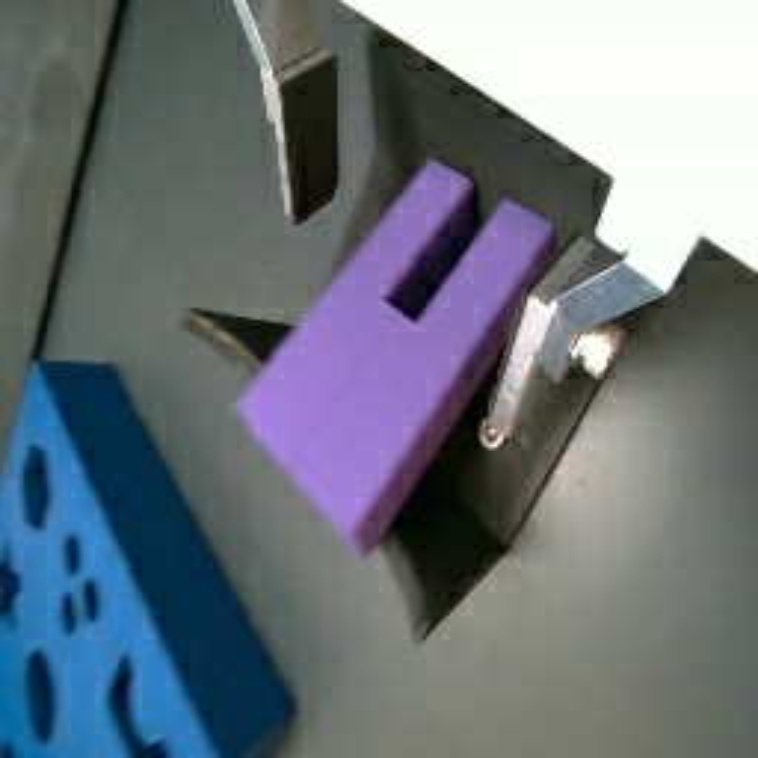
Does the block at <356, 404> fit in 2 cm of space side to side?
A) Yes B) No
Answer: B) No
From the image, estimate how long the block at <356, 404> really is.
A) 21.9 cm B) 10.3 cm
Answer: B) 10.3 cm
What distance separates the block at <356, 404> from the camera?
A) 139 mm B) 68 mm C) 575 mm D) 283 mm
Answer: A) 139 mm
